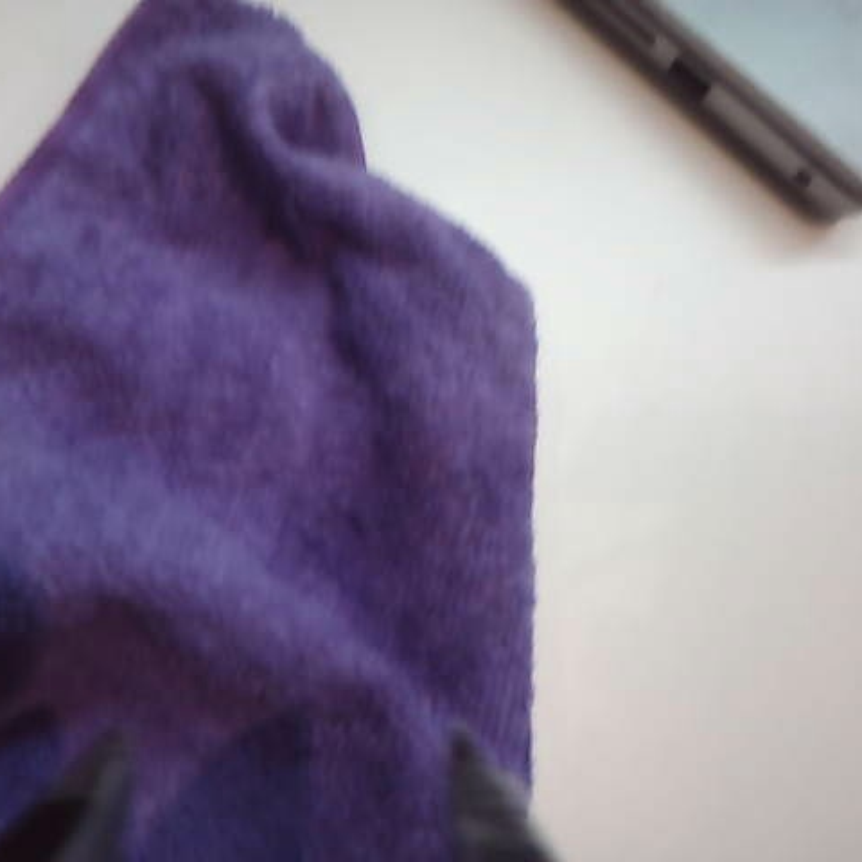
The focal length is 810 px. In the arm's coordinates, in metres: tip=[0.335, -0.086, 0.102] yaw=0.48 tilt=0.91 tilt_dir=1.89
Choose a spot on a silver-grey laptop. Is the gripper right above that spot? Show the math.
Silver-grey laptop: at (816, 81)
Going straight down, the gripper lands at: (249, 761)
Gap right in the image ≈ 0.149 m
Gap up in the image ≈ 0.186 m
Image right, in the arm's axes = (cos(yaw), sin(yaw)) = (cos(0.48), sin(0.48)) = (0.887, 0.462)
Image up, in the arm's axes = (-sin(yaw), cos(yaw)) = (-0.462, 0.887)
Move = gap right × image right + gap up × image up = 0.149 × (0.887, 0.462) + 0.186 × (-0.462, 0.887) = (0.046, 0.234) m
New position = tip + move = (0.335, -0.086) + (0.046, 0.234) = (0.381, 0.148) m
Distance to move = √(0.046² + 0.234²) = 0.238 m
Lined up (within 0.02 m)? 0.238 ≥ 0.02, so no
